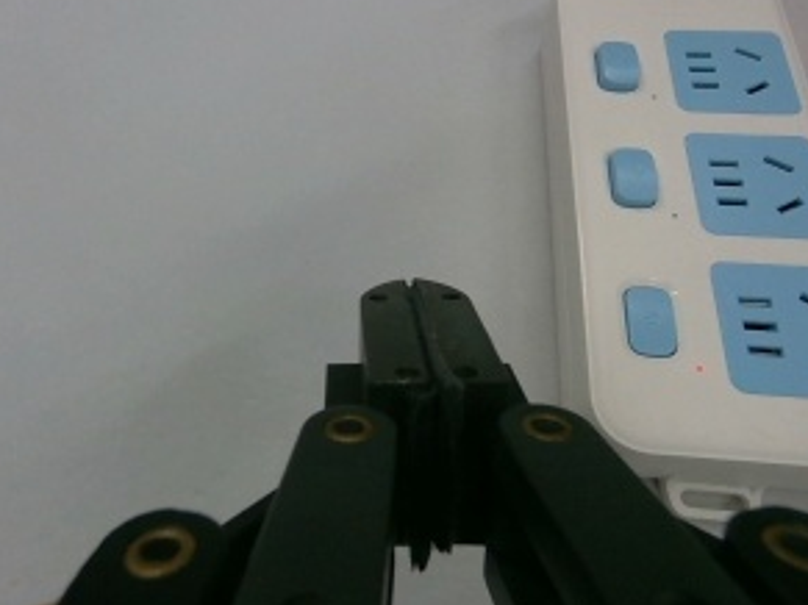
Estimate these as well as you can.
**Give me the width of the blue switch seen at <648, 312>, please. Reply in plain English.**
Maybe 0.4 inches.

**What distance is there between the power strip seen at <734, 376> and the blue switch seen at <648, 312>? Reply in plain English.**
About 0.9 inches apart.

